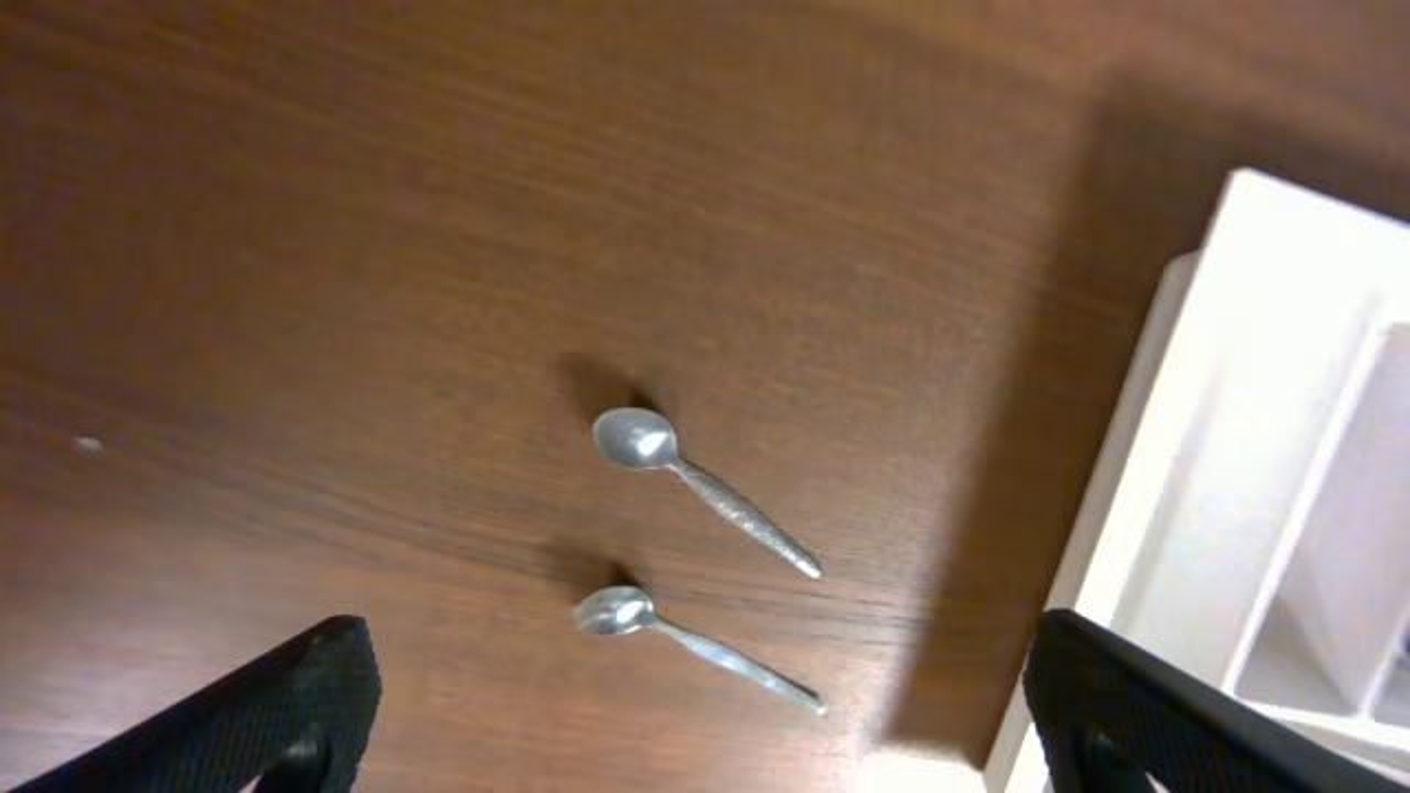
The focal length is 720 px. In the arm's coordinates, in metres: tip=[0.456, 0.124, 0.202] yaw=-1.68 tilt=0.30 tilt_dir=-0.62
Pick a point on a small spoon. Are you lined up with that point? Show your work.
Small spoon: pixel (613, 613)
Spot straight below the gripper: (630, 383)
Offset right in the picture ≈ -0.009 m
Offset up in the picture ≈ -0.104 m
Picture right, in the arm's axes = (cos(yaw), sin(yaw)) = (cos(-1.68), sin(-1.68)) = (-0.109, -0.994)
Picture up, in the arm's axes = (-sin(yaw), cos(yaw)) = (0.994, -0.109)
Move = offset right * picture right + offset up * picture up = -0.009 * (-0.109, -0.994) + (-0.104) * (0.994, -0.109) = (-0.102, 0.020) m
New position = tip + move = (0.456, 0.124) + (-0.102, 0.020) = (0.354, 0.144) m
Distance to move = sqrt((-0.102)^2 + 0.020^2) = 0.104 m
Lined up (within 0.02 m)? 0.104 >= 0.02, so no
